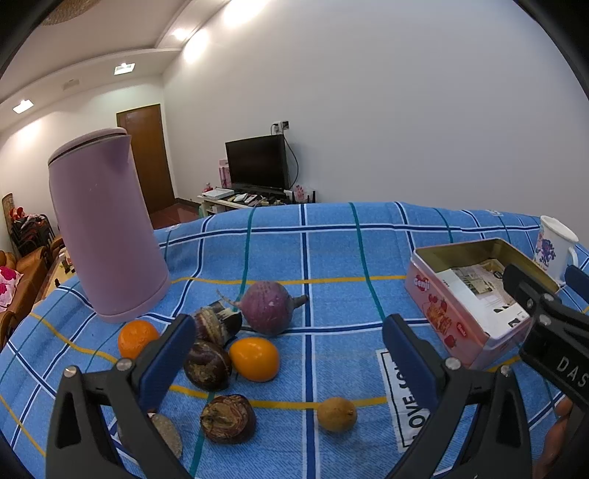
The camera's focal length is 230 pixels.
(1) Point [397, 78]: how much farther than point [330, 441], in meters?
Solution: 0.783 meters.
(2) Point [360, 298]: how much farther than point [418, 348], in meters?
Solution: 0.168 meters.
(3) Point [387, 86]: how much farther than point [162, 236], in meters?
Solution: 0.601 meters.
